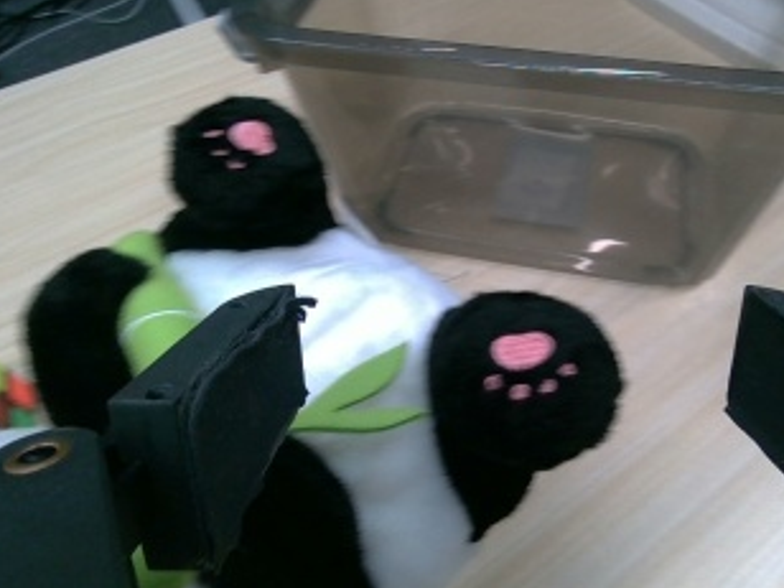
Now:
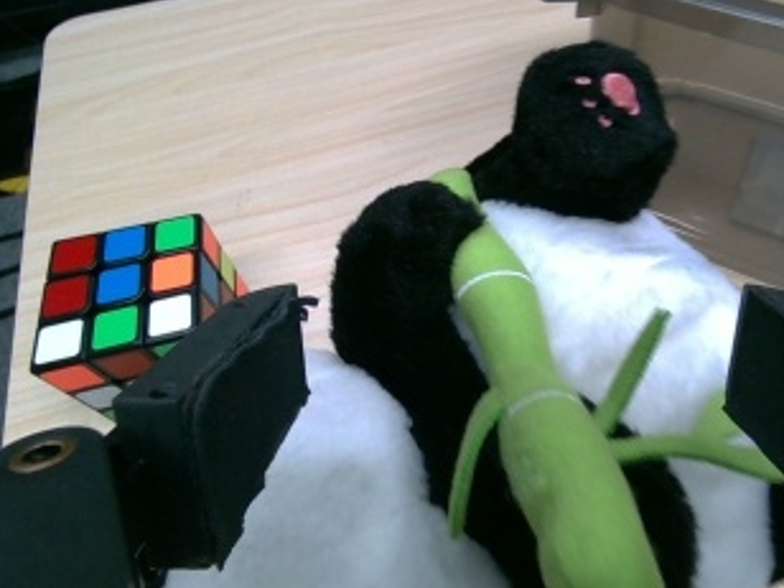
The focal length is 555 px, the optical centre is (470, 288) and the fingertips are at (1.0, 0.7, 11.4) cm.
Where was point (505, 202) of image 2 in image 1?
[189, 251]
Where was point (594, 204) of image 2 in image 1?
[264, 235]
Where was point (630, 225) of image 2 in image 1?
[311, 246]
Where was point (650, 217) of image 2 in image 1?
[340, 235]
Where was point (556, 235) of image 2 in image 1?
[235, 269]
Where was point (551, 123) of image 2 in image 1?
[189, 175]
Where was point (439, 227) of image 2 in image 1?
[102, 289]
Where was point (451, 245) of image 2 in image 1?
[114, 300]
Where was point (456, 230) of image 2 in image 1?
[118, 285]
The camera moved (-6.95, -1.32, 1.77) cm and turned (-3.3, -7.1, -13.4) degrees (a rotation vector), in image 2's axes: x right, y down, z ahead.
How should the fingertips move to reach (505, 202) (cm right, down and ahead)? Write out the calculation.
Same point in image 1: (189, 251)
Lens distortion: small
With the camera's turn undone = (189, 251) rotated by (3.3, 7.1, 13.4) degrees = (287, 168)
Parallax in x = 287 - 505 = -218 px
Pixels from centre = 287 - 470 = -183 px
Depth = (focal length * move right - pixels from centre * move ahead) / parallax = (555 * (-6.95) - (-183) * 1.77) / (-218) = (-3857.25 - (-323.91)) / (-218) = -3533.34 / (-218) = 16.2 cm
Right of the camera = (x - centre x) * depth / focal length = (505 - 470) * 16.2 / 555 = 1.0 cm
Down from the camera = (y - centre y) * depth / focal length = (202 - 288) * 16.2 / 555 = -2.5 cm
Offset = (right, down, depth) - fingertips = (1.0, -2.5, 16.2) - (1.0, 0.7, 11.4) = (0.0, -3.2, 4.8) cm
Is that point where the fingertips would close? no
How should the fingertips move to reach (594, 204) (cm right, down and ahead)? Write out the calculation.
Same point in image 1: (264, 235)
Lens distortion: small
With the camera's turn undone = (264, 235) rotated by (3.3, 7.1, 13.4) degrees = (358, 168)
Parallax in x = 358 - 594 = -236 px
Pixels from centre = 358 - 470 = -112 px
Depth = (focal length * move right - pixels from centre * move ahead) / parallax = (555 * (-6.95) - (-112) * 1.77) / (-236) = (-3857.25 - (-198.24)) / (-236) = -3659.01 / (-236) = 15.5 cm
Right of the camera = (x - centre x) * depth / focal length = (594 - 470) * 15.5 / 555 = 3.5 cm
Down from the camera = (y - centre y) * depth / focal length = (204 - 288) * 15.5 / 555 = -2.3 cm
Offset = (right, down, depth) - fingertips = (3.5, -2.3, 15.5) - (1.0, 0.7, 11.4) = (2.5, -3.0, 4.1) cm
Is that point where the fingertips would close? no
